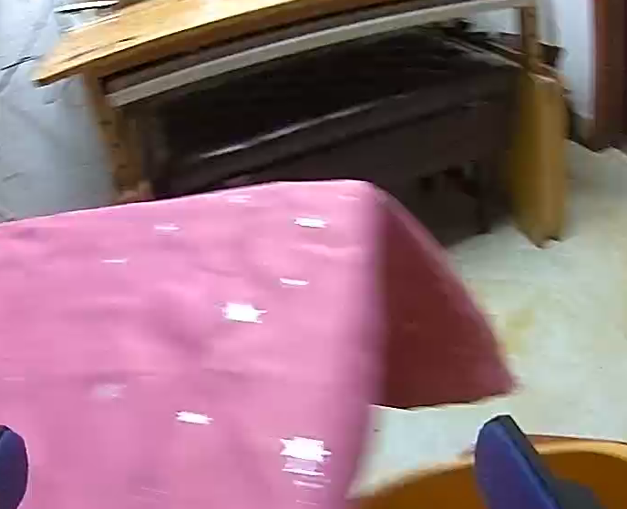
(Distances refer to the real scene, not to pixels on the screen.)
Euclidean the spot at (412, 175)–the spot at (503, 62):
36.4 cm
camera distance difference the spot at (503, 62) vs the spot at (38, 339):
97.9 cm
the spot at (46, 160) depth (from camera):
157.5 cm
